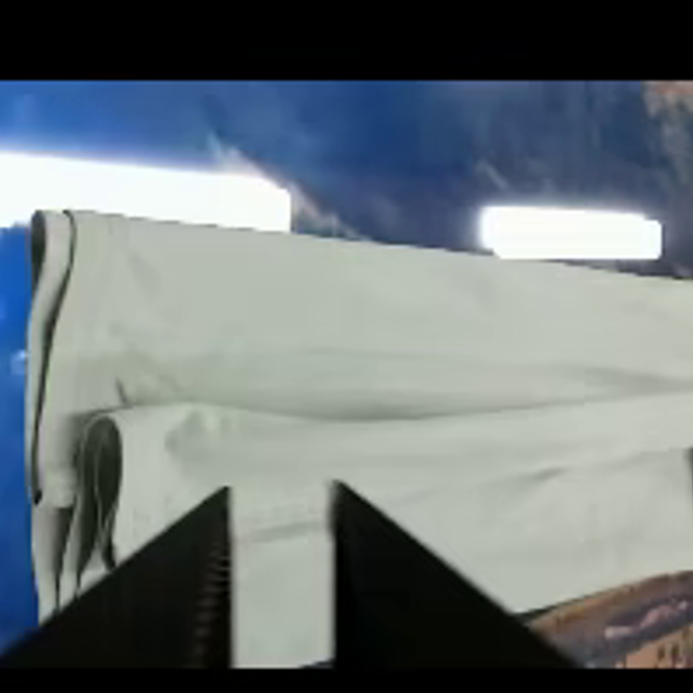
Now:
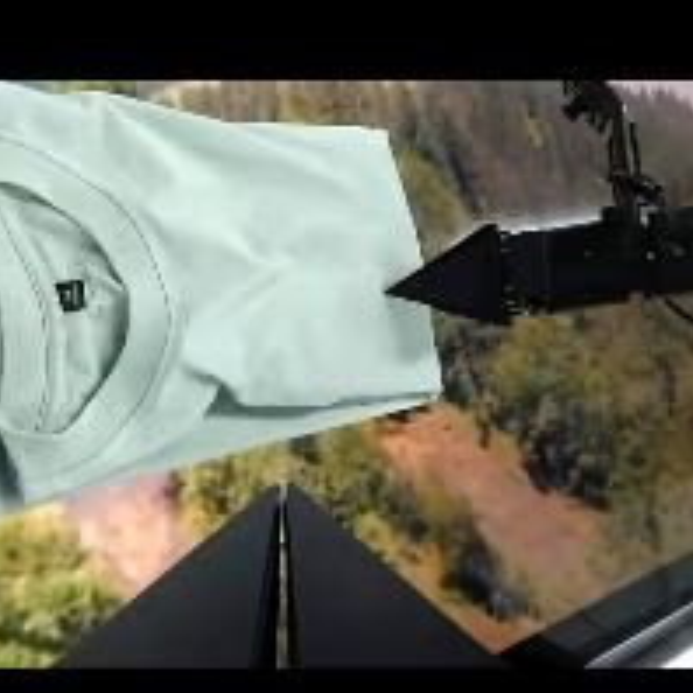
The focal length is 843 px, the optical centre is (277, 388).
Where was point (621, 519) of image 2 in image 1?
out of view
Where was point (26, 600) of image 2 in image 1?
out of view
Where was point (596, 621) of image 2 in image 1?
out of view
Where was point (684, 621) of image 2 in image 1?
out of view
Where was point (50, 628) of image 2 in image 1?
out of view
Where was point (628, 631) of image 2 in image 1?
out of view
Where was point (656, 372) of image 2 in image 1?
out of view
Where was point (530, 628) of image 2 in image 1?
out of view
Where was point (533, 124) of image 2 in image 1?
out of view
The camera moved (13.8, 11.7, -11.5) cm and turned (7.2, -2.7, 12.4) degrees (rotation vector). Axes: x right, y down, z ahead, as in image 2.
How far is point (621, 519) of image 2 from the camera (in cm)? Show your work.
Same point in image 1: out of view, so can't triangulate
Depth: about 74.7 cm
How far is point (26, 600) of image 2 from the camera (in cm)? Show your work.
Same point in image 1: out of view, so can't triangulate
Depth: about 47.8 cm
